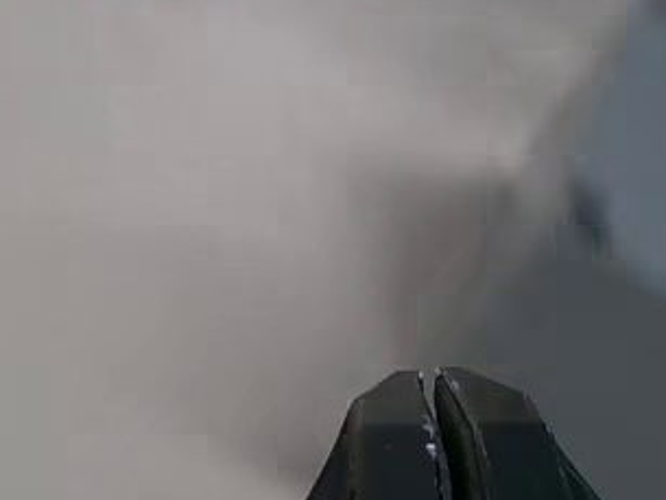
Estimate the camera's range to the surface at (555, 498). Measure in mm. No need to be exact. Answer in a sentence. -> The camera is separated from the surface at (555, 498) by 66 millimetres.
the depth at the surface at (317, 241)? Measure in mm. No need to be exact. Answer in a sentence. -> The range from the camera to the surface at (317, 241) is 190 millimetres.
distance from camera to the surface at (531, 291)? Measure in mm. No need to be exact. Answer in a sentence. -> The distance between the lens and the surface at (531, 291) is 135 millimetres.
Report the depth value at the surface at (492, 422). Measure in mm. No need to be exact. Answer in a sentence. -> Seen from the camera, the surface at (492, 422) lies at a depth of 74 millimetres.
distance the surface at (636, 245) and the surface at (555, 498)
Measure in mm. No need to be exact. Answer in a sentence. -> Measured point to point, the surface at (636, 245) and the surface at (555, 498) are 69 millimetres apart.
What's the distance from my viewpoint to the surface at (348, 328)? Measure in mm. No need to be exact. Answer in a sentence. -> The picture puts the surface at (348, 328) at a depth of 178 millimetres.
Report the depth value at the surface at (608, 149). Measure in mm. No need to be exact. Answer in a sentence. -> From the viewpoint of this photo, the surface at (608, 149) is 137 millimetres away.
